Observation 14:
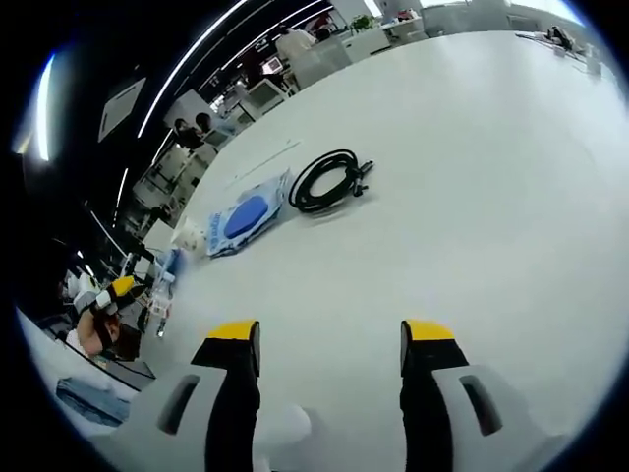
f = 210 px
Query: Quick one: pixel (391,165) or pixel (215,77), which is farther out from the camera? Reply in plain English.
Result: The farther one is pixel (215,77).
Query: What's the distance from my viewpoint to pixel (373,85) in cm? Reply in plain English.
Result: Somewhere near 42.6 cm.
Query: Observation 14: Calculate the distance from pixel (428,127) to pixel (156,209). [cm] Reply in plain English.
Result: 559.5 cm or so.
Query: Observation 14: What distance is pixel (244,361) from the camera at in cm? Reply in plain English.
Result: About 6.6 cm from the camera.
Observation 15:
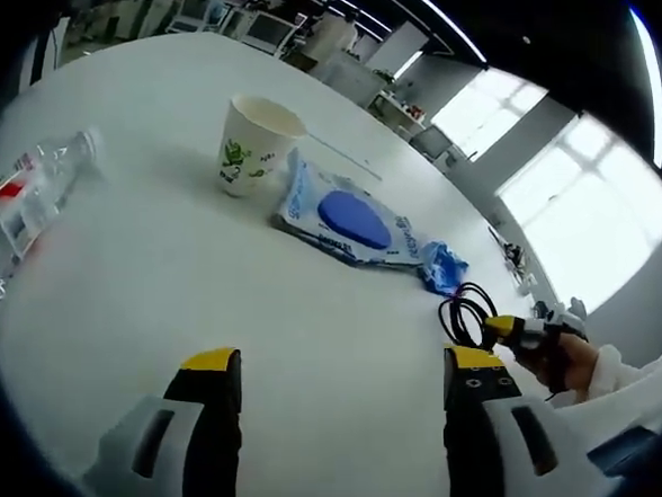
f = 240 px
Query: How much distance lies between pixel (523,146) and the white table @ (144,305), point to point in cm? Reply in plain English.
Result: About 327.0 cm.
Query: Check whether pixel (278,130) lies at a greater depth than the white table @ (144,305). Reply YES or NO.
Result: YES
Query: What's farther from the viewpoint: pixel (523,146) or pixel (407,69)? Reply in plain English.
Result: Pixel (407,69) is further away.
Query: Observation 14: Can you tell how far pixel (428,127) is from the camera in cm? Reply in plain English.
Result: Roughly 24.2 cm.
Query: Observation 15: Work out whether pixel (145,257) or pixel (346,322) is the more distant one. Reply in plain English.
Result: Pixel (346,322) is the farther one.
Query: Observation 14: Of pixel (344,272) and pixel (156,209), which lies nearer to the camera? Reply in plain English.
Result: Pixel (344,272).
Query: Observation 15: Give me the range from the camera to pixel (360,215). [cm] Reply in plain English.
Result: Pixel (360,215) sits about 29.8 cm away.
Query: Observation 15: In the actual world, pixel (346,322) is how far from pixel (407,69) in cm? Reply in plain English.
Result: Roughly 662.5 cm in a straight line.
